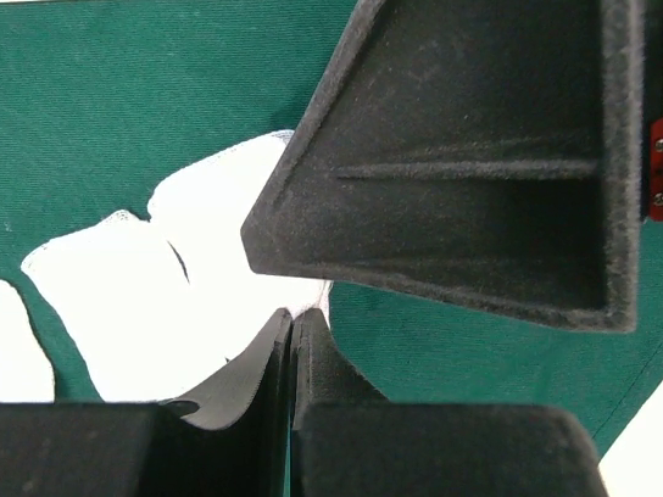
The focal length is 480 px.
(1) Is the pointing axis of your fingers within 5 cm of the dark green cloth at (63, 106)?
[a] Yes
[b] No
Solution: [b] No
(2) How far forward until the jaws are level with the dark green cloth at (63, 106)?
[a] 2.7 cm
[b] 9.7 cm
[c] 5.1 cm
[d] 18.6 cm
Solution: [c] 5.1 cm
